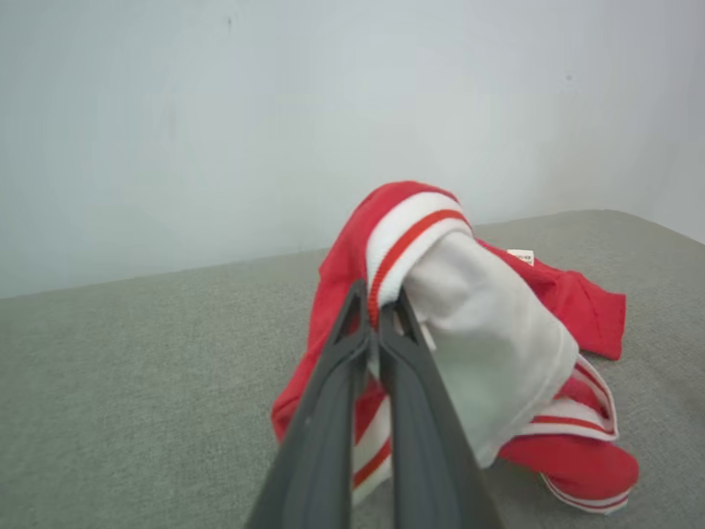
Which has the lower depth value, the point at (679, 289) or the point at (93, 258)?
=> The point at (679, 289).
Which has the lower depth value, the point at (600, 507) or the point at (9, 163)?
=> The point at (600, 507).
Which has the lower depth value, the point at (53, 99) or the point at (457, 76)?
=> The point at (53, 99).
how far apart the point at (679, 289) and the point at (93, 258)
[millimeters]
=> 713 mm.
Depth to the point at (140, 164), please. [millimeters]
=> 444 mm.
